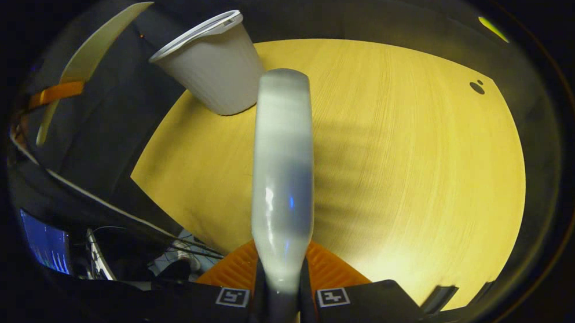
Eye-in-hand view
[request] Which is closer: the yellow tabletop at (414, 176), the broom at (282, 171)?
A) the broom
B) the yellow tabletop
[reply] A) the broom
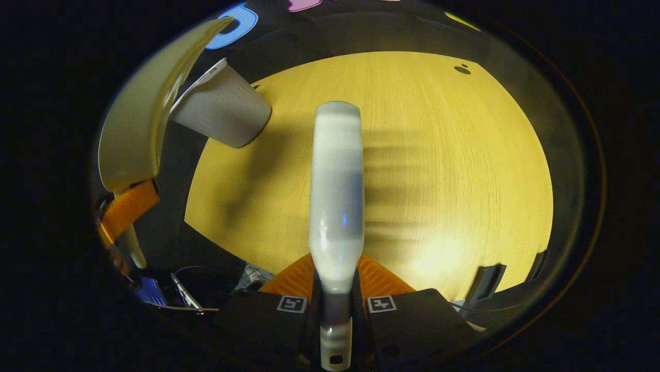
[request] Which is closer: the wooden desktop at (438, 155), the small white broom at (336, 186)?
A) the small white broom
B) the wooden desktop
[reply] A) the small white broom
